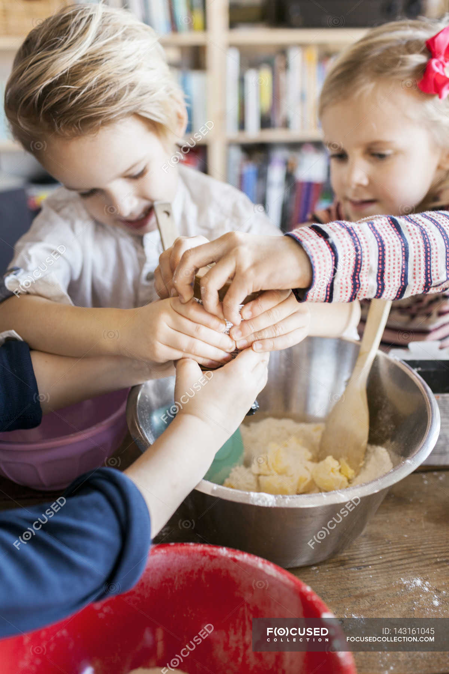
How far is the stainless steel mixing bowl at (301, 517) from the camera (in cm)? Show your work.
Endpoints: (128, 429), (439, 429)
Physical size ≈ 35.1 cm
Apparent size = 439 − 128 = 311 px
Focal length ≈ 470 px
Depth = focal length × physical size ÷ apparent size = 470 × 35.1 ÷ 311 = 53.0 cm
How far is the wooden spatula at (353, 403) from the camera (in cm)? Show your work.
Endpoints: (376, 298), (340, 459)
Physical size ≈ 22.9 cm
Apparent size = √((376 − 340)² + (459 − 298)²) = 165 px
Depth = focal length × physical size ÷ apparent size = 470 × 22.9 ÷ 165 = 65.2 cm
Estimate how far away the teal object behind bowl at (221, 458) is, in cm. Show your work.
Endpoints: (151, 425), (242, 458)
Physical size ≈ 12.9 cm
Apparent size = √((242 − 151)² + (458 − 425)²) = 97 px
Depth = focal length × physical size ÷ apparent size = 470 × 12.9 ÷ 97 = 62.5 cm
